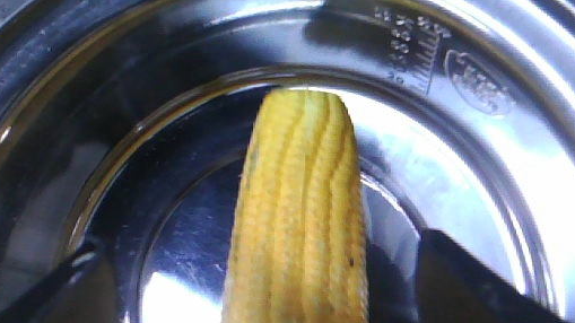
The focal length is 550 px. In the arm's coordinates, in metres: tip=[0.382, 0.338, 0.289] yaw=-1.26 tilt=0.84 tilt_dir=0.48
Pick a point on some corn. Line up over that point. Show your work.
Corn: pixel (296, 259)
Where the gripper would land: (300, 309)
Error right in the picture ~ 0.000 m
Error up in the picture ~ 0.015 m
Picture right, in the arm's axes = (cos(yaw), sin(yaw)) = (cos(-1.26), sin(-1.26)) = (0.306, -0.952)
Picture up, in the arm's axes = (-sin(yaw), cos(yaw)) = (0.952, 0.306)
Move = error right * picture right + error up * picture up = 0.000 * (0.306, -0.952) + 0.015 * (0.952, 0.306) = (0.014, 0.005) m
New position = tip + move = (0.382, 0.338) + (0.014, 0.005) = (0.396, 0.343) m
Length of the move = sqrt(0.014**2 + 0.005**2) = 0.015 m
Lined up to begin with (within 0.02 m)? 0.015 < 0.02, so yes
